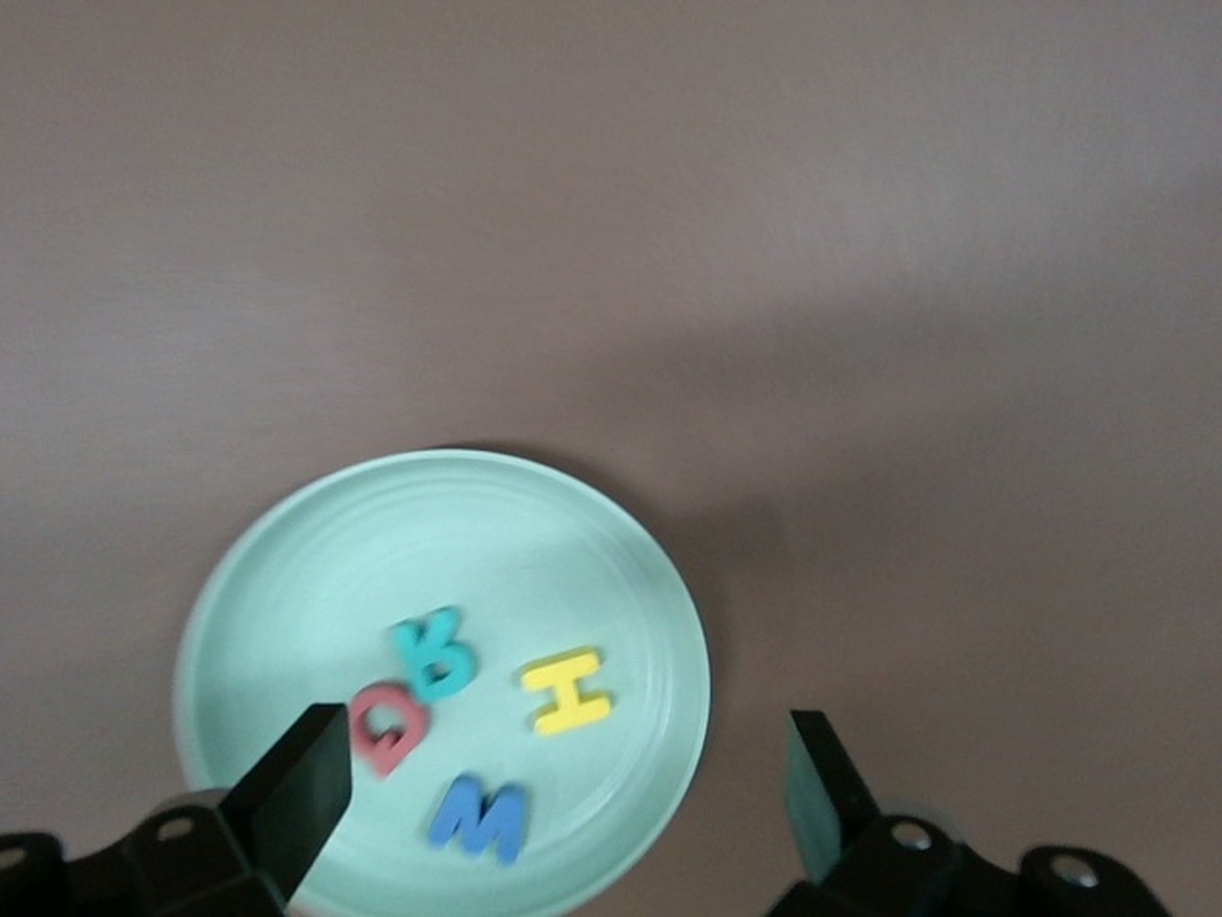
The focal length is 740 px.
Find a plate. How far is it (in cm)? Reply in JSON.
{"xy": [493, 543], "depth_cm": 29.9}
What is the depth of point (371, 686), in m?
0.300
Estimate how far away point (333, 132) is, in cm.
27.6
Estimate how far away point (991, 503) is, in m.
0.331
